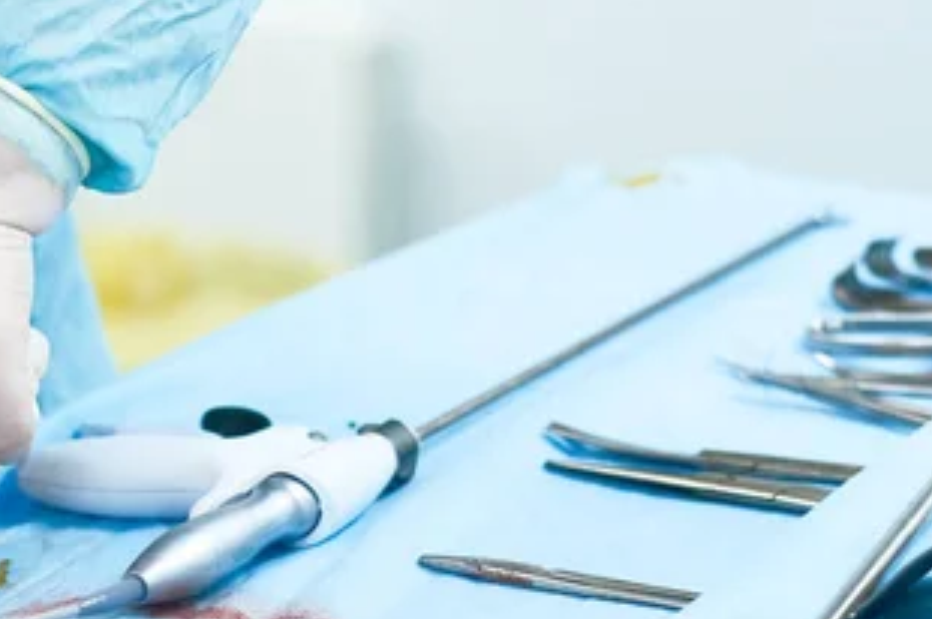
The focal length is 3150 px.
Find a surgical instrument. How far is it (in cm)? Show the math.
Position in the image: (272, 449)
Endpoints: (37, 497), (831, 220)
Span in the image = sqrt((831 - 37)**2 + (497 - 220)**2) = 841 px
True span ~ 35.9 cm
Depth = focal length * true span / span in the image = 3150 * 35.9 / 841 = 134.5 cm
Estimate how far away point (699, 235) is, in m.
1.725
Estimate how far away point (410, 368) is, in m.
1.521
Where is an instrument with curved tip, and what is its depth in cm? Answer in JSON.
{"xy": [900, 536], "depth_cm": 121.2}
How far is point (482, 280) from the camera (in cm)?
165.5
